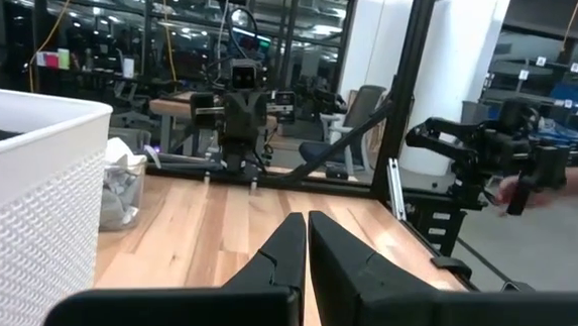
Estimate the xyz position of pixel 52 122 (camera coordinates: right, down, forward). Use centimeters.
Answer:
(-18.6, -3.2, 25.1)

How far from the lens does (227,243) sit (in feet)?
1.64

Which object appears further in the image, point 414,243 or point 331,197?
point 331,197

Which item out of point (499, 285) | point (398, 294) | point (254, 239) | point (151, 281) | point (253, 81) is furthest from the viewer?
point (499, 285)

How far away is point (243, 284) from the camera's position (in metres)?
0.06

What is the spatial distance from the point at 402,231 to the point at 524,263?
275.5cm

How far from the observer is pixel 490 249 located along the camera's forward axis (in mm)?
2869

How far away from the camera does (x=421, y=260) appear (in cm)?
54.9

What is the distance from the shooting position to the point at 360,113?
2761 millimetres

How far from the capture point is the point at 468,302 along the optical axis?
0.04 meters

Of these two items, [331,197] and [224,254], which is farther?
[331,197]

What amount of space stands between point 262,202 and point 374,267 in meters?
0.63

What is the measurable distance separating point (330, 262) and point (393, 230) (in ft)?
2.05

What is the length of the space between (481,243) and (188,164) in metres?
3.04

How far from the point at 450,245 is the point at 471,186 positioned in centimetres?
16.7

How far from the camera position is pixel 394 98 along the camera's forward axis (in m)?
0.76

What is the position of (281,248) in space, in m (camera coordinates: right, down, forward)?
(-0.002, 0.020, 0.076)

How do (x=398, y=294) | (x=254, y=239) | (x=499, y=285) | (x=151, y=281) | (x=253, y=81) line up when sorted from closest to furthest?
(x=398, y=294) < (x=151, y=281) < (x=254, y=239) < (x=253, y=81) < (x=499, y=285)

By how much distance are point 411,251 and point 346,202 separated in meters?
0.22

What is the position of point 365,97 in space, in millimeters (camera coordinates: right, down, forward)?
(667, -571, 2888)

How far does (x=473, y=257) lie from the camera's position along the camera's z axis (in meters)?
2.71

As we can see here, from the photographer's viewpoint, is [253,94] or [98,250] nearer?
[98,250]

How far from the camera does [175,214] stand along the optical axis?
0.57m
